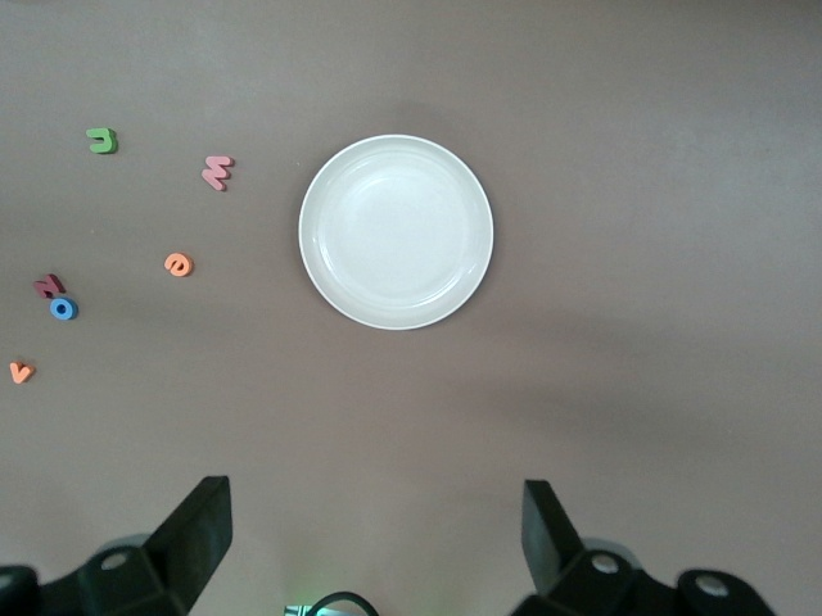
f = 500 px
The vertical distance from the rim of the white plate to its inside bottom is 16 millimetres.
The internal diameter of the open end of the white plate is 181 millimetres.
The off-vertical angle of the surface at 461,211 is 71 degrees.
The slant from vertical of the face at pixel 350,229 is 87 degrees.
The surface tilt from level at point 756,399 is 0 degrees.
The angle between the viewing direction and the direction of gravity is 14 degrees.
